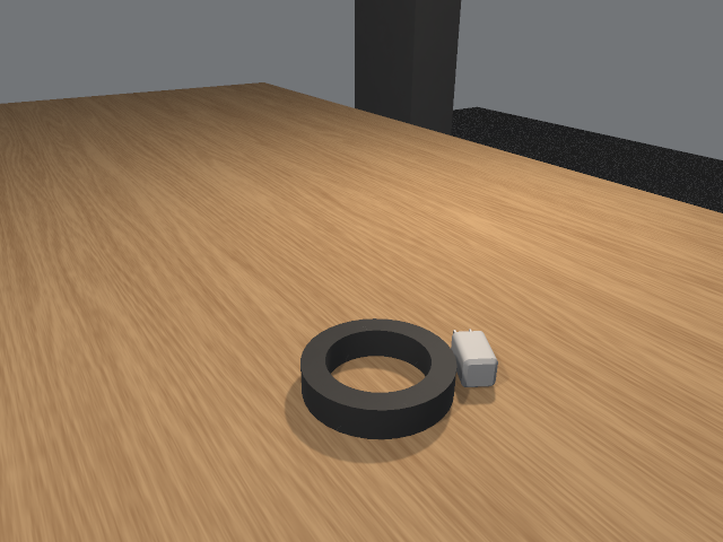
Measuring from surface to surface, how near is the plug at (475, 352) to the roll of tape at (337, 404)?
approximately 0.2 inches
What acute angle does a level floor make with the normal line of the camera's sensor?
approximately 26°
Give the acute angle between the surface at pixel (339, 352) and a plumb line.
approximately 0°
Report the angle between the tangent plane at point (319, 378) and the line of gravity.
approximately 90°
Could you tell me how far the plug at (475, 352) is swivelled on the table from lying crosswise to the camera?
approximately 86°
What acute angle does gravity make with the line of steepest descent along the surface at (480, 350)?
approximately 90°
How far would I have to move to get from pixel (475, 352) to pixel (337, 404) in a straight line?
approximately 4.4 inches
